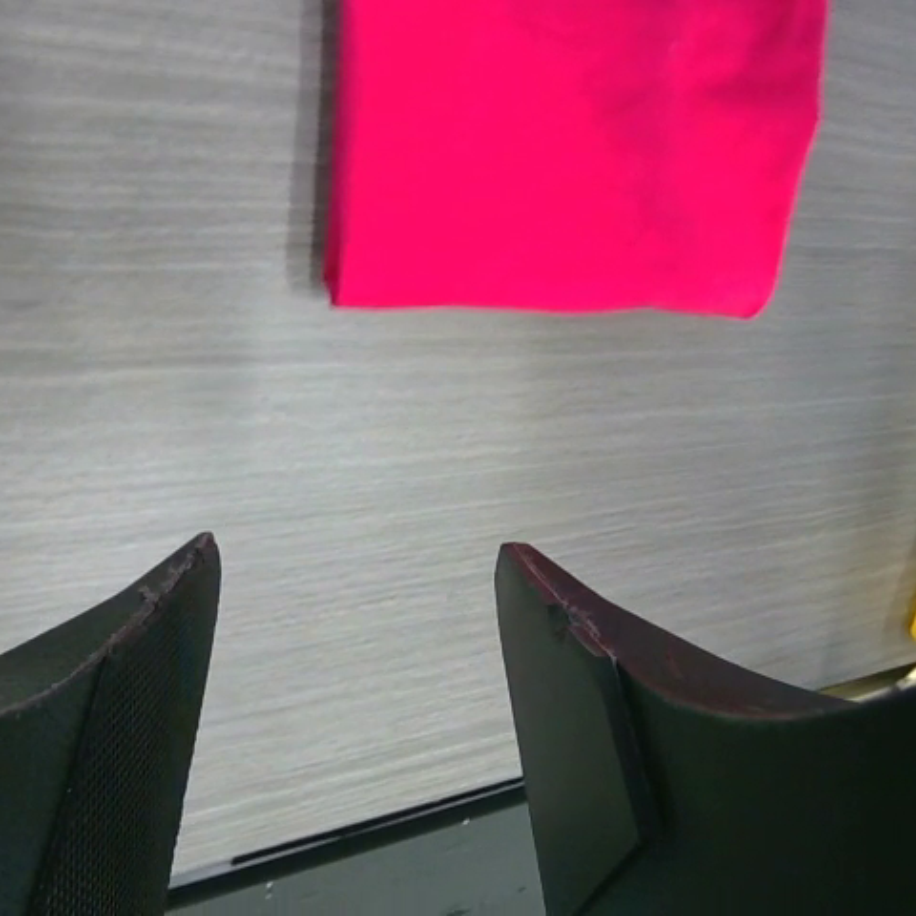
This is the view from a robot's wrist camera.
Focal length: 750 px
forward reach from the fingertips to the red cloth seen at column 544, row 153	0.188 metres.
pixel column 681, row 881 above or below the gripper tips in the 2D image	Below.
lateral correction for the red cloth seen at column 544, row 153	Right.
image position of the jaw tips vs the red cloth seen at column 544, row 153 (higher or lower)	Lower.
